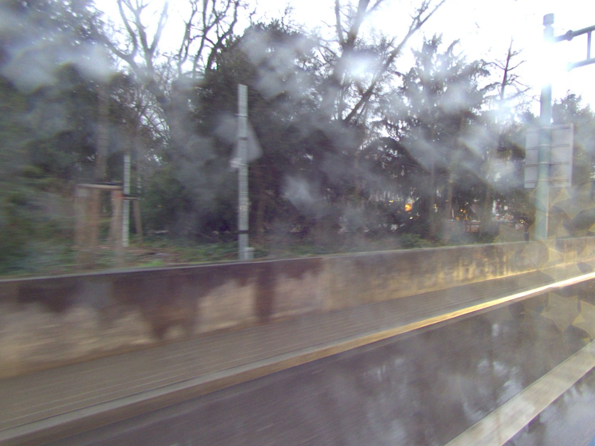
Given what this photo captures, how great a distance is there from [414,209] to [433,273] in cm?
1076

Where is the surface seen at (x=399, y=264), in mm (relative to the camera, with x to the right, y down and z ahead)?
(1715, 674, 6474)

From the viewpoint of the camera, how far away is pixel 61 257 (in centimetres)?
674

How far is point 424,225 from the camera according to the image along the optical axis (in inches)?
690

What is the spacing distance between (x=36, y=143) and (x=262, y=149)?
41.6 feet

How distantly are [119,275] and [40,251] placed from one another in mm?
2908

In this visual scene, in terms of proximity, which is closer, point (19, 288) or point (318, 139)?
point (19, 288)

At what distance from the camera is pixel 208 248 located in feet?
28.6

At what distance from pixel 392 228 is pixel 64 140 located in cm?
1876

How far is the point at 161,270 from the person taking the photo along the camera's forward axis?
6.22m

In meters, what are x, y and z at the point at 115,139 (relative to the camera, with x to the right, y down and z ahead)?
(-11.36, -5.06, 24.82)

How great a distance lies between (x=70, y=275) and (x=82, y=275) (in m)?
0.17

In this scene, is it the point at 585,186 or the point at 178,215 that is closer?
the point at 178,215

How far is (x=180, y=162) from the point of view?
9741 mm

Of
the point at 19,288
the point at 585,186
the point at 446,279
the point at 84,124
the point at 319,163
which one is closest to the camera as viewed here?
the point at 19,288

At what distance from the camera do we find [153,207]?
1293 centimetres

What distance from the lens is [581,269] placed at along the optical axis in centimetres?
1037

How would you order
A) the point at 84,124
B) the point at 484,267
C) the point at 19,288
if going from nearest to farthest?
the point at 19,288
the point at 484,267
the point at 84,124

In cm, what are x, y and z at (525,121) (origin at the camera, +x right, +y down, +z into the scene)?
(1127, -480, 1858)

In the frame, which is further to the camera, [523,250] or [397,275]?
[523,250]

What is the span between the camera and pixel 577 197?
17790mm

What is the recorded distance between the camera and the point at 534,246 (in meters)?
9.99

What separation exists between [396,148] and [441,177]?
2642 mm
